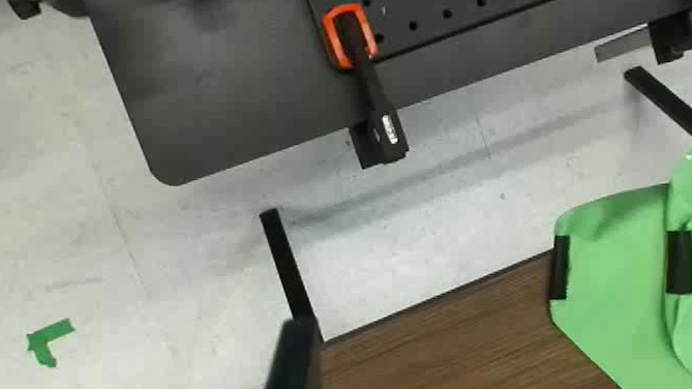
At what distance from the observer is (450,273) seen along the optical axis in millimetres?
1323

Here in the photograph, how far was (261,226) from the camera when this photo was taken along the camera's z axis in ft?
4.265

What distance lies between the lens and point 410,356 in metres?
0.574

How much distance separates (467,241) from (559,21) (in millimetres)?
796

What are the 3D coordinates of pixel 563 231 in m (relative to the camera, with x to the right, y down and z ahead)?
(0.172, 0.029, 0.590)

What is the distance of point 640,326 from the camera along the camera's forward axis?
0.579 m

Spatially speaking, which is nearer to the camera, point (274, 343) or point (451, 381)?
point (451, 381)

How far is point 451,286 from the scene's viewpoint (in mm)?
1321

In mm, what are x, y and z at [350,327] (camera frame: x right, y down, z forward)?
(8, 232, 1311)

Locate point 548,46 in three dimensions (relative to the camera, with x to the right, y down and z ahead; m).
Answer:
(0.149, -0.109, 0.560)

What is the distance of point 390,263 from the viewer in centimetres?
131.6

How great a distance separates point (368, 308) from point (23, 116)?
0.642m

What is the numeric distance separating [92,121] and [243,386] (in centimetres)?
50.4

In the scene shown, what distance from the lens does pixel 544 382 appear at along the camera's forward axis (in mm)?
578

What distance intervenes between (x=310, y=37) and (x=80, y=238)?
857 mm

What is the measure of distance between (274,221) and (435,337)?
712 millimetres

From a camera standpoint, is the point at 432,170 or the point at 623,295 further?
the point at 432,170

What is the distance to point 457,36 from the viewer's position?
0.556 m

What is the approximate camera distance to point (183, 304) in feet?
4.236

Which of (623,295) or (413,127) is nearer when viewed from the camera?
(623,295)

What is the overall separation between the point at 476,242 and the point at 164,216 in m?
0.533
